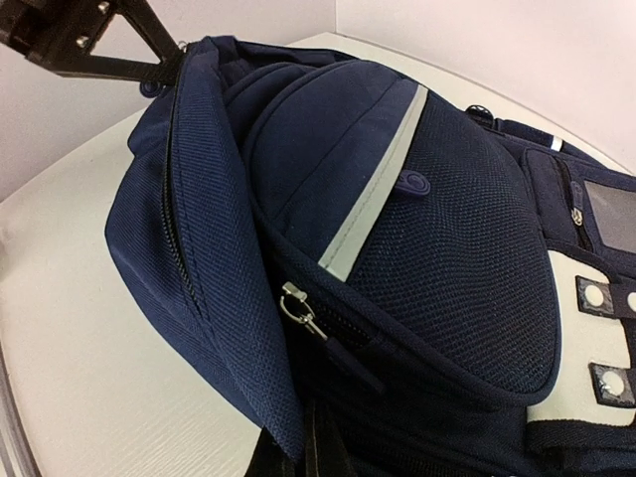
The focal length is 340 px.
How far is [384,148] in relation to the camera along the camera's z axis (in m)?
0.157

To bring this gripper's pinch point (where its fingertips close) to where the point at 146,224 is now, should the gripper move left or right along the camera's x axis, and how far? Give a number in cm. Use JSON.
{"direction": "left", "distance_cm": 6.3}

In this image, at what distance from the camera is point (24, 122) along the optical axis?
0.352 m

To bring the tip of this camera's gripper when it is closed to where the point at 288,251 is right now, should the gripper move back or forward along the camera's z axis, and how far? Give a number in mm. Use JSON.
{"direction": "forward", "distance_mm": 21}

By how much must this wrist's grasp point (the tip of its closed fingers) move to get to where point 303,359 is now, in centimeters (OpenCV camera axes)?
(-0.5, -1.1, 1.6)

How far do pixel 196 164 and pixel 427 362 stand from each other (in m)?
0.100

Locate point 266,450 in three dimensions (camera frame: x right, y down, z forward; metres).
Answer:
(-0.010, 0.047, 0.066)

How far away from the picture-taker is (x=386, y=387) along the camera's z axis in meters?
0.112

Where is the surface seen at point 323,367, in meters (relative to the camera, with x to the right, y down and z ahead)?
(0.004, 0.043, 0.110)

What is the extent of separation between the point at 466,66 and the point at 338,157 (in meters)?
0.512

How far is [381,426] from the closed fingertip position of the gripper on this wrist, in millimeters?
36

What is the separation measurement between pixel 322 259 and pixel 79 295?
26.7 cm

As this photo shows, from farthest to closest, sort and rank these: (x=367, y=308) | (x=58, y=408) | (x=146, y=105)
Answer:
(x=146, y=105)
(x=58, y=408)
(x=367, y=308)

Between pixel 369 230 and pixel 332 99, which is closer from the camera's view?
pixel 369 230

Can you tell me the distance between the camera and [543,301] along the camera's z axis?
0.447ft

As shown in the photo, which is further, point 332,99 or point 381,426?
point 332,99

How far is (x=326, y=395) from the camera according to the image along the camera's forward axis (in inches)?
4.38

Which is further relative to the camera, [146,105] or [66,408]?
[146,105]

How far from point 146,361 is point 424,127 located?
24.9 centimetres

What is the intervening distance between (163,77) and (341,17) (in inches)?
24.29

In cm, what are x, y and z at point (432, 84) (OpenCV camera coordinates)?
(18.4, -23.3, 46.0)

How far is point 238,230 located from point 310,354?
4.8 centimetres

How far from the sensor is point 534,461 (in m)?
0.117

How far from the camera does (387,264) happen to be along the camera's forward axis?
124mm

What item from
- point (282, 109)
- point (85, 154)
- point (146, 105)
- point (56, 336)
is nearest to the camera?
point (282, 109)

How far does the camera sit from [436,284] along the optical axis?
4.91 inches

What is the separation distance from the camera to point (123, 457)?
18.0cm
